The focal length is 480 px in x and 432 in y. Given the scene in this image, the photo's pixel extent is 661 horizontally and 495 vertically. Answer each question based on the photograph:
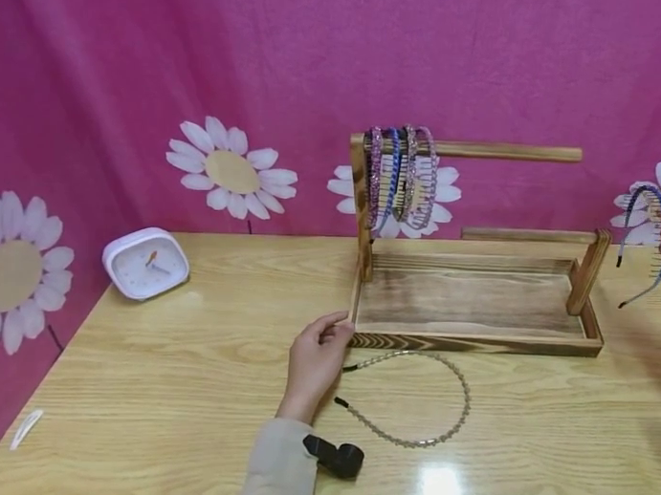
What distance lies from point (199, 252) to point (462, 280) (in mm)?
391

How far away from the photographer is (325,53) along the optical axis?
52.9 cm

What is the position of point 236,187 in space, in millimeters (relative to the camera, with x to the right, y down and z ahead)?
(-130, -96, 698)

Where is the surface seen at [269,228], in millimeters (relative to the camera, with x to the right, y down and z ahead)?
(-92, -34, 756)

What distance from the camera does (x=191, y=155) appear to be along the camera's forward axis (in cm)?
67.4

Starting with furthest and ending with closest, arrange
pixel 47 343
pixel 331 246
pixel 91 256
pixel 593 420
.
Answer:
pixel 331 246, pixel 91 256, pixel 47 343, pixel 593 420

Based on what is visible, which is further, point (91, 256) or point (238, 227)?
point (238, 227)

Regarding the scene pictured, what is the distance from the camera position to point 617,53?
48.4 cm

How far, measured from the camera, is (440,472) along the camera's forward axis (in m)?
0.47

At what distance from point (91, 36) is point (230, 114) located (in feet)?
0.54

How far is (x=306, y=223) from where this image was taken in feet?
2.42

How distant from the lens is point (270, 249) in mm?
745

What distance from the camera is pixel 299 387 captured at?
48.8 centimetres

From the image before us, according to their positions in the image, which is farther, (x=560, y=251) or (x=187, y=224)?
(x=187, y=224)

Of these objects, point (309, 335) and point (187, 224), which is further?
point (187, 224)

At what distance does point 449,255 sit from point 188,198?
0.39 meters

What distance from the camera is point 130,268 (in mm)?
657

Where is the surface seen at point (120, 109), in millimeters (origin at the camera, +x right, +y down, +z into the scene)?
(-260, -193, 633)

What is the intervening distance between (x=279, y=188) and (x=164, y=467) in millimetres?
383

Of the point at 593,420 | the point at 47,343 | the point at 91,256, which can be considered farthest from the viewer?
the point at 91,256

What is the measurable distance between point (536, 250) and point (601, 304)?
0.12m

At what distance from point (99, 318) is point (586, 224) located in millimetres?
686

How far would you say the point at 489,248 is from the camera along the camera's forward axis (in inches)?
26.84
